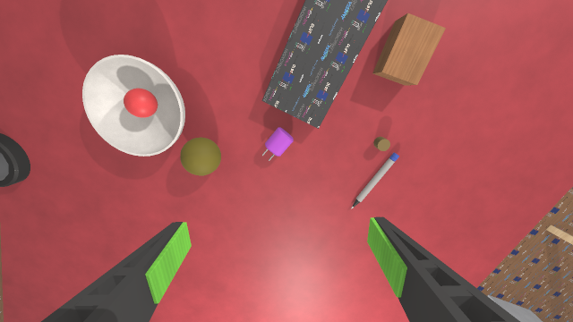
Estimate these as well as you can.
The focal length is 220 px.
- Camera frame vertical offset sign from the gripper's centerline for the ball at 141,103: up
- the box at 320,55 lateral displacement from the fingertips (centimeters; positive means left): -5.0
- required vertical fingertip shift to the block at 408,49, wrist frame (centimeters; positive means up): +9.8
